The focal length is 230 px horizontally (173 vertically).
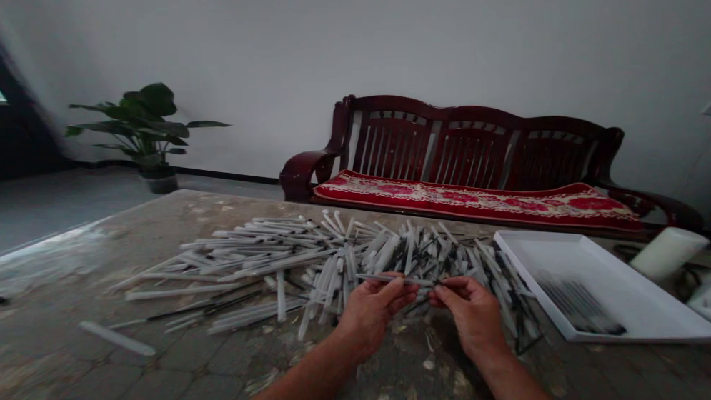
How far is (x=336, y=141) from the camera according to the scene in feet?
4.61

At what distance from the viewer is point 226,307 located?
0.42 metres

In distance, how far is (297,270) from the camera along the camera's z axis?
1.557 feet

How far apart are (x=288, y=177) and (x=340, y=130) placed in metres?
0.61

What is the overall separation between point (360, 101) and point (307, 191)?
81.8 centimetres

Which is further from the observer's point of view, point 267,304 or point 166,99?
point 166,99

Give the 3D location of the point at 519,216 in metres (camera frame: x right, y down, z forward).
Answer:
(0.724, 0.104, 0.893)

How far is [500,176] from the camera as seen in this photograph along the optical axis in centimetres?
131.6

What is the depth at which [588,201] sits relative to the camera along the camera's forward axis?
3.441 ft

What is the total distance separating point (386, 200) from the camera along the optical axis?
39.33 inches

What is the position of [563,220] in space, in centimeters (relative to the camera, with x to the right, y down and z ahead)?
(94.8, 13.1, 88.4)

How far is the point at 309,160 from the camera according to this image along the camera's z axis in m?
1.03

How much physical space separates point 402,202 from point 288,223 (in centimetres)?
52.2

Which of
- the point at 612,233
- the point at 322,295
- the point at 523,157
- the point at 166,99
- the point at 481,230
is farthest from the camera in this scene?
the point at 166,99

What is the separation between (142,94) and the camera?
1474mm

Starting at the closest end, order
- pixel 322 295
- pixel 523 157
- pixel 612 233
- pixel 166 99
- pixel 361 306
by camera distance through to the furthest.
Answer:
pixel 361 306 → pixel 322 295 → pixel 612 233 → pixel 523 157 → pixel 166 99

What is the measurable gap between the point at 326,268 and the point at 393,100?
1268 mm

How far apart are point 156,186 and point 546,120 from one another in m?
2.55

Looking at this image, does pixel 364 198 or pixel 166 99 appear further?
pixel 166 99

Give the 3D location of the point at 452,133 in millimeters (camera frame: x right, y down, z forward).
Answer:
(598, -548, 1264)

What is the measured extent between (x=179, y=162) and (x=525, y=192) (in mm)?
2257

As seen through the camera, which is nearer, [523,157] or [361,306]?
[361,306]

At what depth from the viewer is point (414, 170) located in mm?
1375
